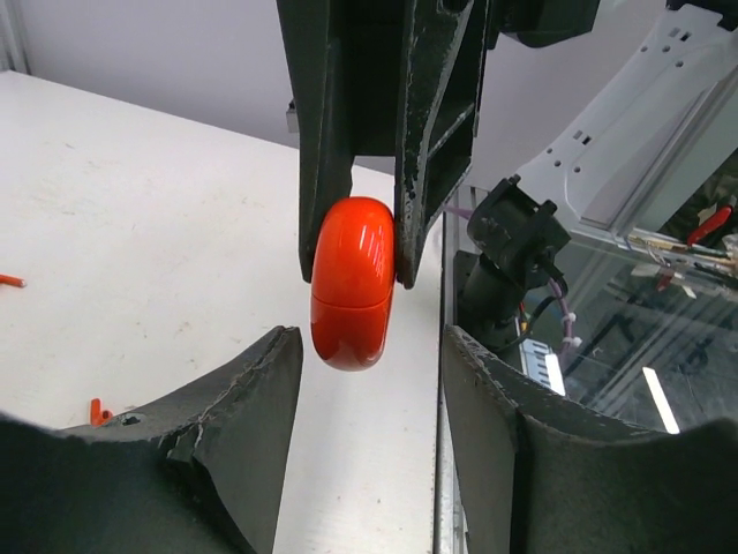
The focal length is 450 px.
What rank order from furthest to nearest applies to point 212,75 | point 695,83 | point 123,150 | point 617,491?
point 212,75, point 123,150, point 695,83, point 617,491

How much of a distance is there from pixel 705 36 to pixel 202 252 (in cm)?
49.0

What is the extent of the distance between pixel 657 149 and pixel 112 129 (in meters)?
0.798

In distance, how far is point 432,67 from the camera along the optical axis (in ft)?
0.409

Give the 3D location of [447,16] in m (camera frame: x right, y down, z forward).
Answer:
(0.022, -0.073, 0.125)

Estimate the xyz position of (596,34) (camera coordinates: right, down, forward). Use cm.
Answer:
(30.8, -33.5, 60.5)

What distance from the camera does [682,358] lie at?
549mm

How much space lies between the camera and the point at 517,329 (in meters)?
0.499

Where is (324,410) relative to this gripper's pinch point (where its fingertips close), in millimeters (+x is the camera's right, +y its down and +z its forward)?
(-37, 88, 223)

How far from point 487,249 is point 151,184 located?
0.409 metres

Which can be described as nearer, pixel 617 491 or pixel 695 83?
pixel 617 491

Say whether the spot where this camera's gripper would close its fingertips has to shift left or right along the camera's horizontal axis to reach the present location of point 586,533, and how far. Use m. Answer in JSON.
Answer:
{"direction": "right", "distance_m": 0.025}

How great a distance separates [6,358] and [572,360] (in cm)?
52.7

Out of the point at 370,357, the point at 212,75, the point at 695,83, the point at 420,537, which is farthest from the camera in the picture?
the point at 212,75

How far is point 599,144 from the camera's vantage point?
1.285 feet

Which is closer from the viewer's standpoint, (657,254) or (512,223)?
(512,223)

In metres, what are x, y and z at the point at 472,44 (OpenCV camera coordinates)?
(0.035, -0.080, 0.151)

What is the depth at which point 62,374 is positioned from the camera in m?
0.342

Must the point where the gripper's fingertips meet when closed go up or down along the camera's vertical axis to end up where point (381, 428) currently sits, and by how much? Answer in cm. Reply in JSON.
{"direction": "down", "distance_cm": 10.3}

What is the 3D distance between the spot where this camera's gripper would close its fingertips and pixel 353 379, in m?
0.263

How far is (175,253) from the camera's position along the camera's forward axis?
0.472 meters

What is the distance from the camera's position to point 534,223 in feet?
1.328

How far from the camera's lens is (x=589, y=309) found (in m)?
0.587

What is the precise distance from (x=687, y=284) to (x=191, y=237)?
718mm

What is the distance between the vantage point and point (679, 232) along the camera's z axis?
0.782 meters

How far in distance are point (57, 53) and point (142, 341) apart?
1.994ft

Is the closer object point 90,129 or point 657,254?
point 90,129
